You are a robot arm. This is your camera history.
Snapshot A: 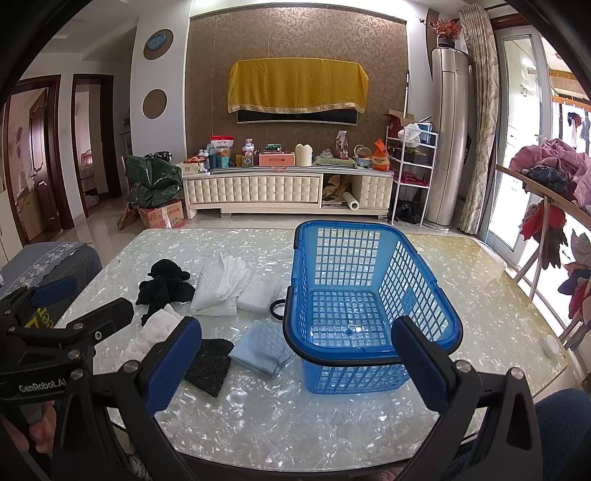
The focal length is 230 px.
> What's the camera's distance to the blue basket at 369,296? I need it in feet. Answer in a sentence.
I'd estimate 1.3ft.
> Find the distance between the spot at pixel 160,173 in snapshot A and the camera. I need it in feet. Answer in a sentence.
The camera is 4.7ft from the spot at pixel 160,173 in snapshot A.
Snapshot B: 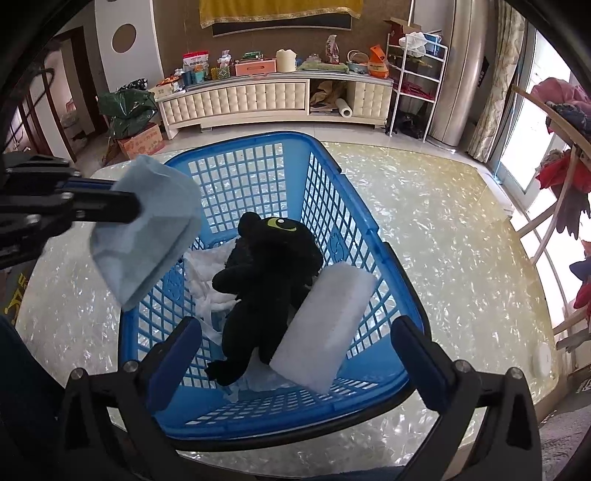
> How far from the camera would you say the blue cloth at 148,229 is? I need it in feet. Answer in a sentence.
It's about 0.4ft away.
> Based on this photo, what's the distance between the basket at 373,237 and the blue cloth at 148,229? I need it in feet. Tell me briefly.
Somewhere around 0.5ft.
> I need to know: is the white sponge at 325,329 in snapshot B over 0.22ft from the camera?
Yes.
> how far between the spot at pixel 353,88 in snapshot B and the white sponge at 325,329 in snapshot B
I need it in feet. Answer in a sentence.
It comes to 5.4ft.
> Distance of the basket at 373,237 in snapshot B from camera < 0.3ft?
No.
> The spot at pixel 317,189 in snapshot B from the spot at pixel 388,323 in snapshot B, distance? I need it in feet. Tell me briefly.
Around 0.5ft.
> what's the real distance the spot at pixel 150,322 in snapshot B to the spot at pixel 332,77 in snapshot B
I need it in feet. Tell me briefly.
Roughly 5.1ft in a straight line.
